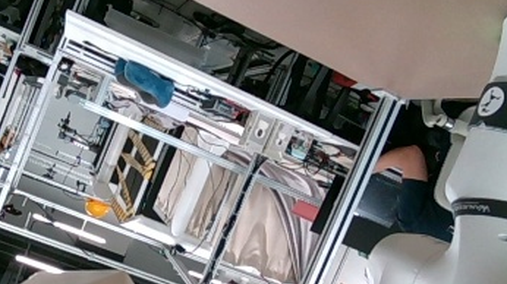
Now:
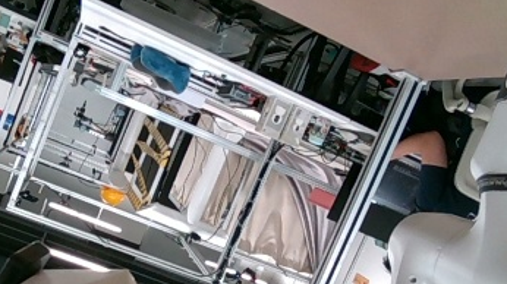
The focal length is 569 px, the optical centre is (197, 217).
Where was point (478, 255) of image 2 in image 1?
[453, 278]
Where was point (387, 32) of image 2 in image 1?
[366, 54]
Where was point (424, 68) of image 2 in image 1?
[402, 87]
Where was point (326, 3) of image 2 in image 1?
[306, 26]
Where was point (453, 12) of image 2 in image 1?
[428, 37]
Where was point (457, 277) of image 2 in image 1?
out of view
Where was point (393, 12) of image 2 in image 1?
[371, 36]
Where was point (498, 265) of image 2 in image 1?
out of view
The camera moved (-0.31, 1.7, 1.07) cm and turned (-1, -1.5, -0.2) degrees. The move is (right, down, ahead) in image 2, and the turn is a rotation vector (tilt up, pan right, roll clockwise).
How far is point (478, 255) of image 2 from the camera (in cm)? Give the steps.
In image 1: (453, 278)
Lens distortion: small
Corrected for the turn = (453, 278) rotated by (1, 1.5, 0.2) degrees = (470, 270)
Shift in y = 270 − 255 = 15 px
Pixels from centre = 270 − 217 = 53 px
Depth = (focal length × move down − pixels from centre × move ahead) / shift = (569 × 1.7 − 53 × 1.07) / 15 = (967.3 − 56.71) / 15 = 910.59 / 15 = 60.7 cm
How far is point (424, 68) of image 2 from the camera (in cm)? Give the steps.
In image 1: (402, 87)
Lens distortion: small
Corrected for the turn = (402, 87) rotated by (1, 1.5, 0.2) degrees = (420, 76)
Shift in y = 76 − 68 = 8 px, too small to triangulate
Depth ≈ 118.5 cm
